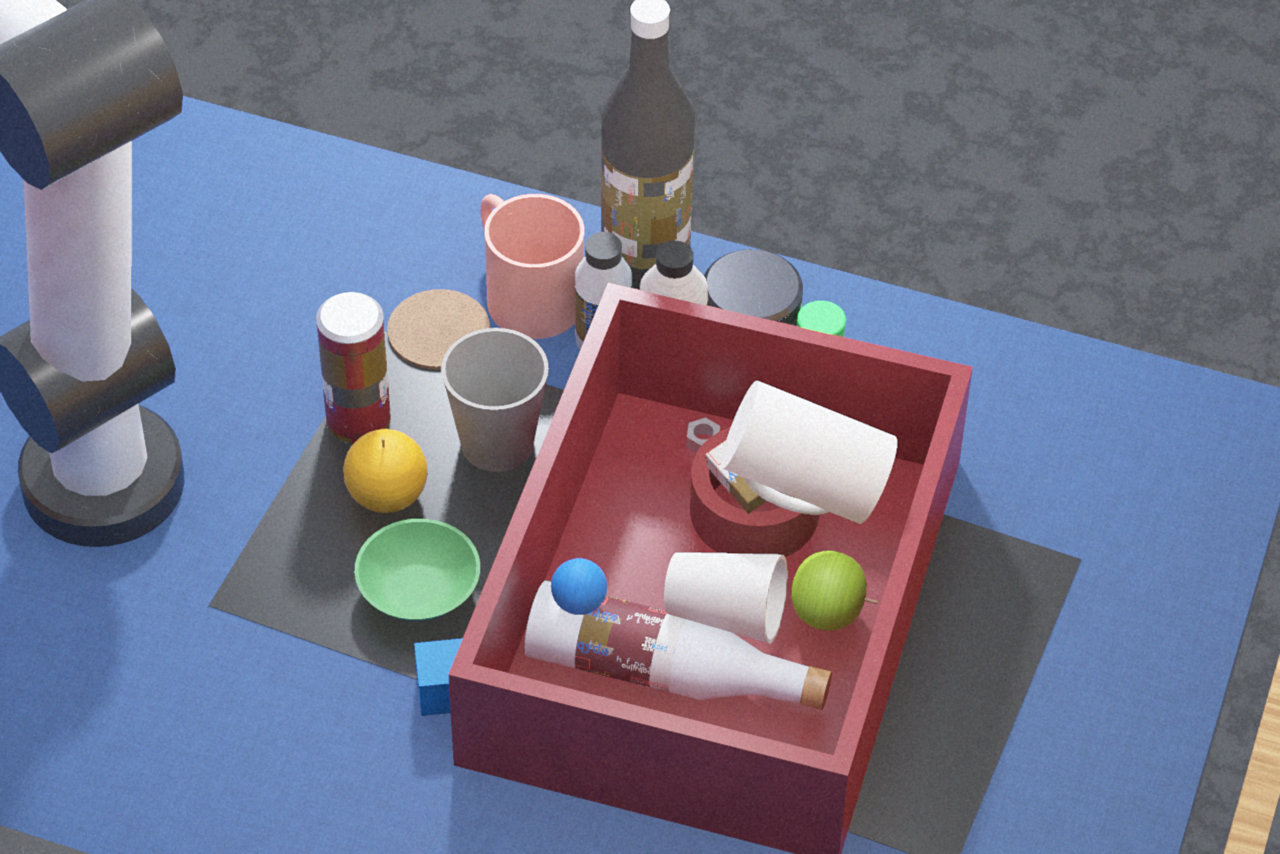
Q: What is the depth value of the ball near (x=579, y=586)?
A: 2.45 meters
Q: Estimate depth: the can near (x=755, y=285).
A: 2.74 meters
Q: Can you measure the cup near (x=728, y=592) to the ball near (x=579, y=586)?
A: 0.11 meters
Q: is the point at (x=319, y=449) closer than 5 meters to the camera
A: yes
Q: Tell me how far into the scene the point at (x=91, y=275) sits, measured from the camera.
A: 2.35 meters
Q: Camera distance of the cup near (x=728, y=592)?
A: 2.45 meters
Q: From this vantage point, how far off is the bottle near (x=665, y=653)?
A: 2.47 meters
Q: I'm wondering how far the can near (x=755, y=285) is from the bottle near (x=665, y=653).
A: 0.40 meters
